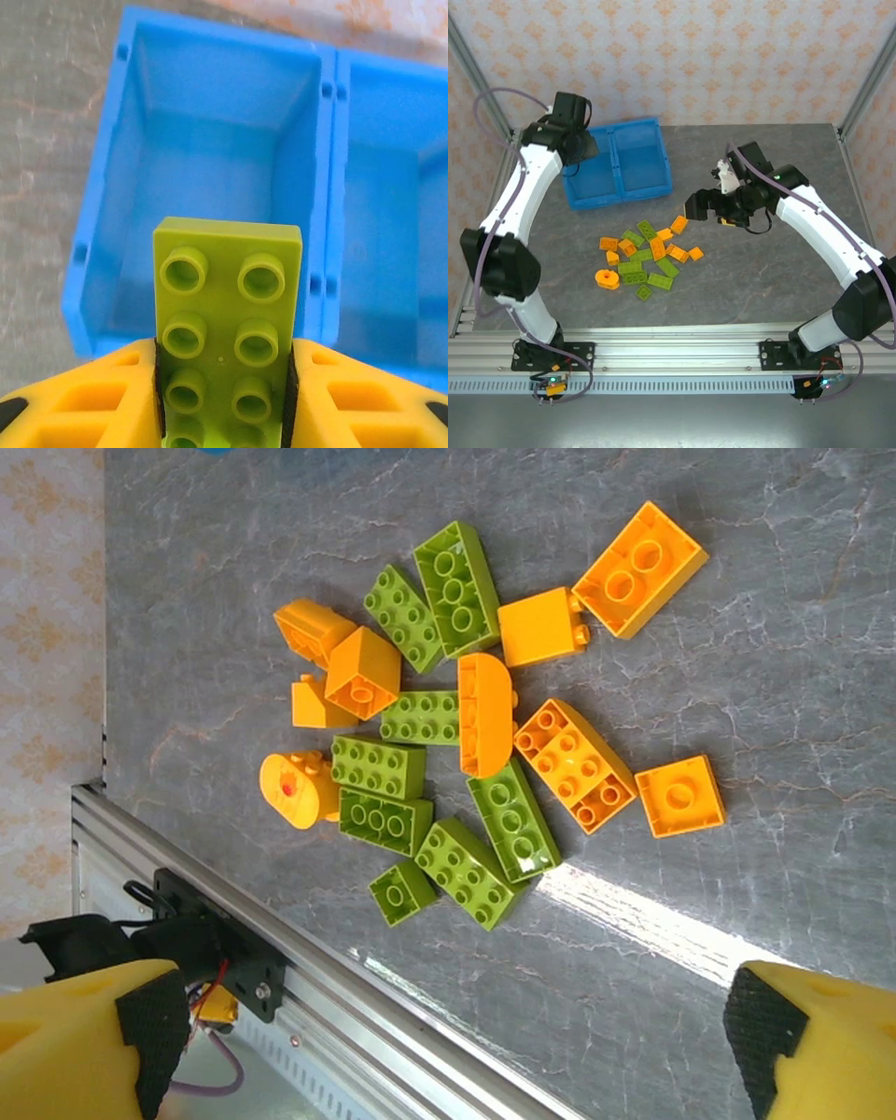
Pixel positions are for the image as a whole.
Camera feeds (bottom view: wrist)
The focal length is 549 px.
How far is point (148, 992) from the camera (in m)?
0.083
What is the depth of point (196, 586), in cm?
46.2
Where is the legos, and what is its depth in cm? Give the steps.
Position in the image: (476, 757)
Endpoints: (486, 654), (486, 777)
Size in the image = 777 - 654 = 123 px
Actual size ≈ 6.2 cm
Depth = focal length × actual size / size in the image = 549 × 6.2 / 123 = 27.7 cm
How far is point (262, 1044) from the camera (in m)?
0.502
